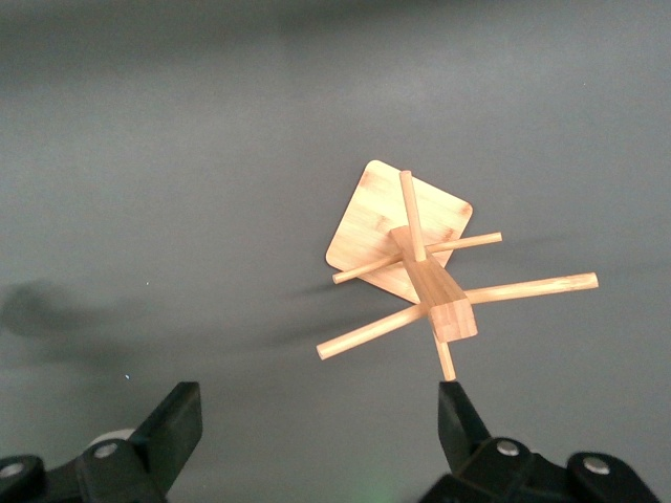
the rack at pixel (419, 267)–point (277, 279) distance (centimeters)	30.7
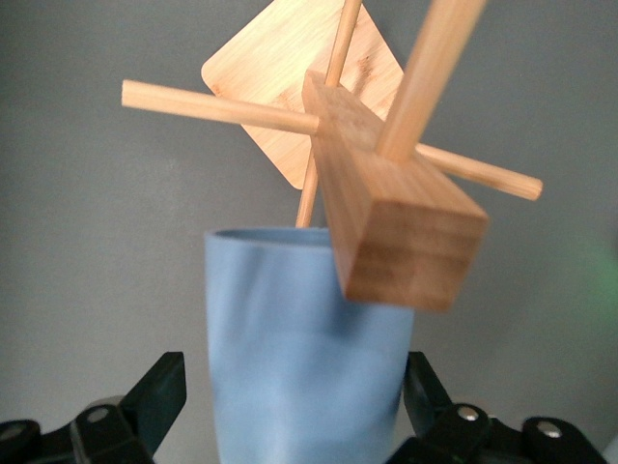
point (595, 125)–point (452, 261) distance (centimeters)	45.3
